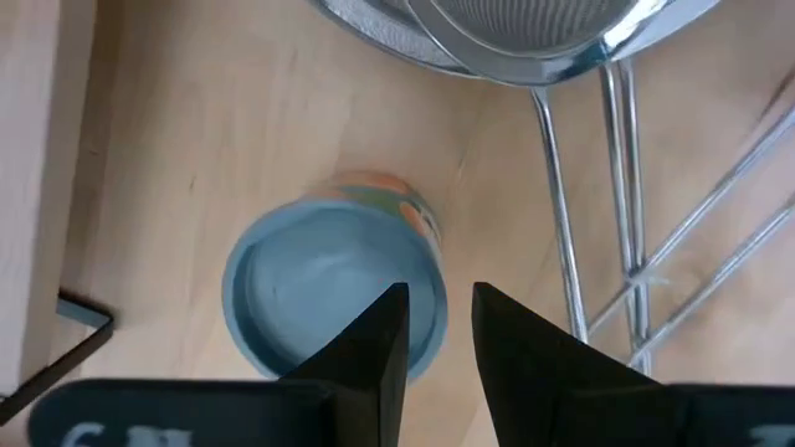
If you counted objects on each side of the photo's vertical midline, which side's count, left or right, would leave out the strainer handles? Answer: left
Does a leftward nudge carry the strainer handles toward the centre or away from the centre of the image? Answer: toward the centre
